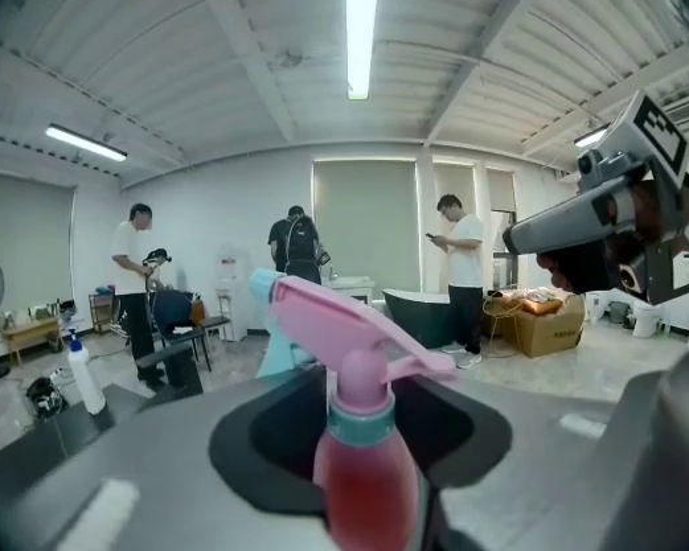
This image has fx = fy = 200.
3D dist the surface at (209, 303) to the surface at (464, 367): 345.0 cm
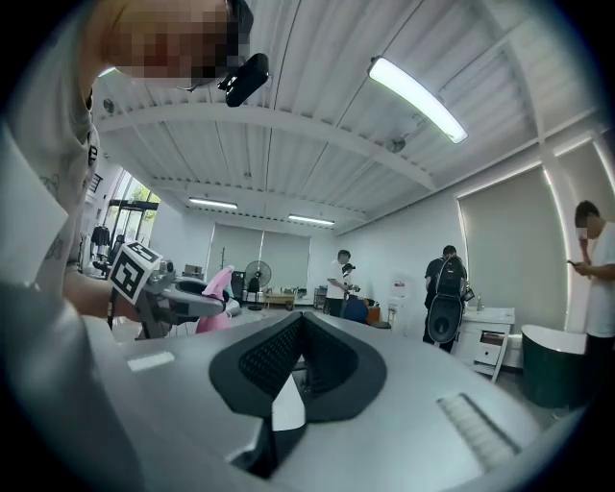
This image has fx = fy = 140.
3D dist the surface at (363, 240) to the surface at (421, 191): 203.2 cm
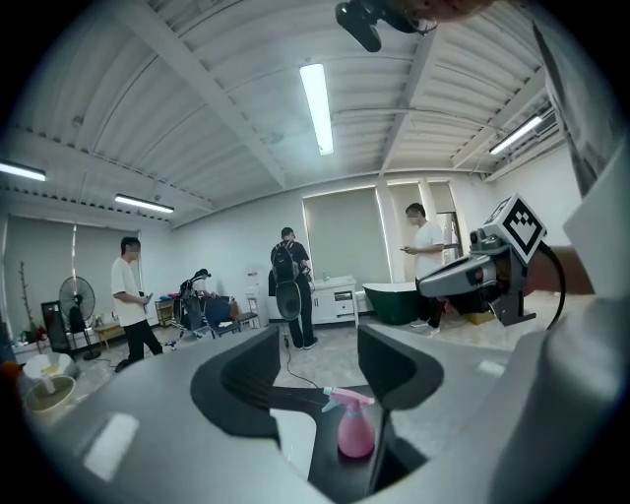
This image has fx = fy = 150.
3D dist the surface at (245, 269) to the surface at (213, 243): 120.4 cm
